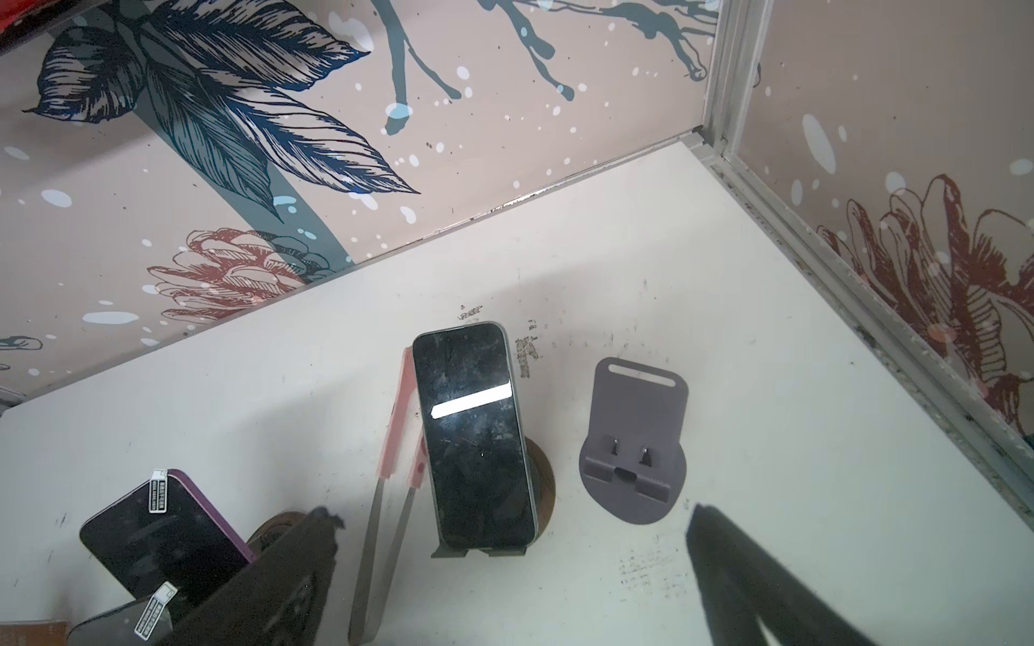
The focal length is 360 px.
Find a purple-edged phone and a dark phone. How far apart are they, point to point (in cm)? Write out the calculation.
Purple-edged phone: at (181, 546), depth ≈ 26.4 cm
Dark phone: at (461, 357), depth ≈ 25.4 cm
Gap across the image ≈ 24.3 cm
Depth gap = 26.4 - 25.4 = 1.0 cm
Straight-line distance = sqrt(gap across the image^2 + depth gap^2) = sqrt(24.3^2 + 1.0^2) = 24.3 cm
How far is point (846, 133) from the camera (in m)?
0.347
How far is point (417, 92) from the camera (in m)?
0.425
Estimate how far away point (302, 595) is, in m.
0.080
